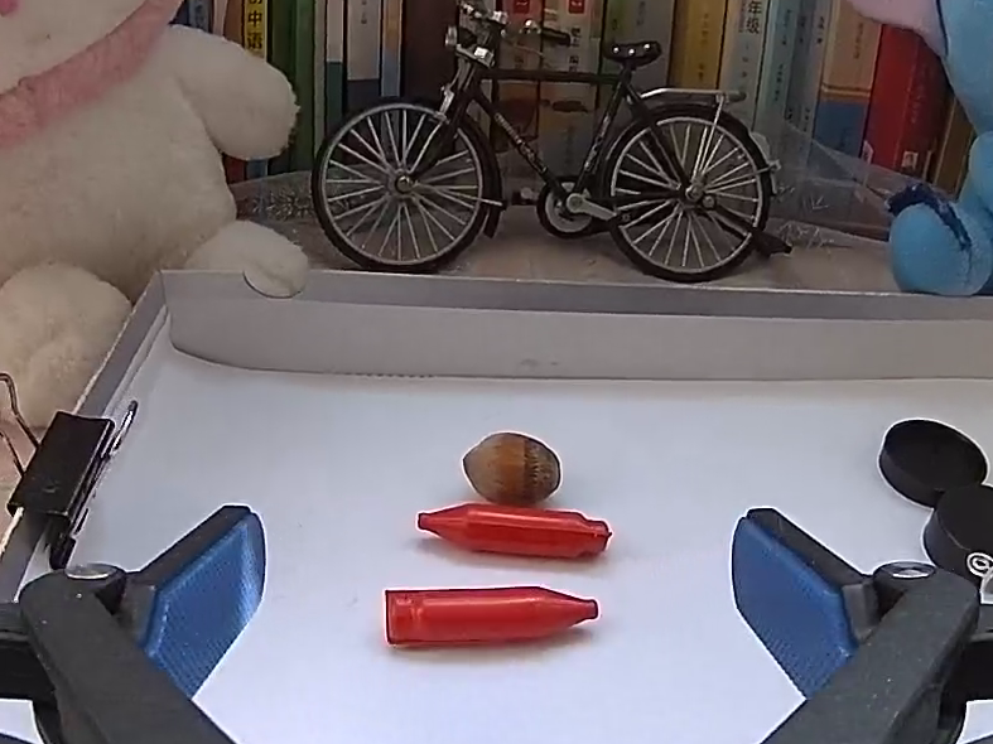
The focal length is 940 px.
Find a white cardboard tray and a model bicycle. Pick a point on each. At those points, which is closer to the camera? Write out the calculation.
White cardboard tray: at (331, 406), depth ≈ 26.9 cm
Model bicycle: at (408, 179), depth ≈ 35.3 cm
Depths: 26.9 < 35.3
Answer: white cardboard tray
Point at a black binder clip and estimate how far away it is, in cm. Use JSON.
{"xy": [64, 458], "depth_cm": 19.5}
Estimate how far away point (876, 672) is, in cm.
7.5
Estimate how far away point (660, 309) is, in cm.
28.3
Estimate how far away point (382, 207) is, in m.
0.353
